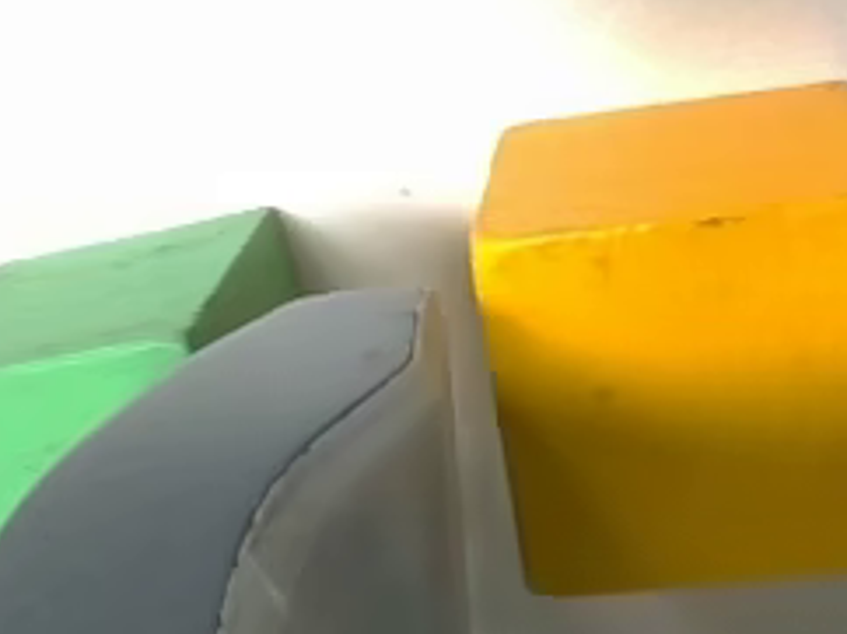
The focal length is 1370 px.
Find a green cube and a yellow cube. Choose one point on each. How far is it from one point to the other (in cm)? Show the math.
Green cube: pixel (40, 348), depth ≈ 14.0 cm
Yellow cube: pixel (694, 271), depth ≈ 12.5 cm
Gap across the image ≈ 6.4 cm
Depth gap = 14.0 - 12.5 = 1.5 cm
Total distance = sqrt(gap across the image^2 + depth gap^2) = sqrt(6.4^2 + 1.5^2) = 6.6 cm
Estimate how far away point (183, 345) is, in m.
0.134
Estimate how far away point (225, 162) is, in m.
0.167
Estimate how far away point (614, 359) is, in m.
0.130
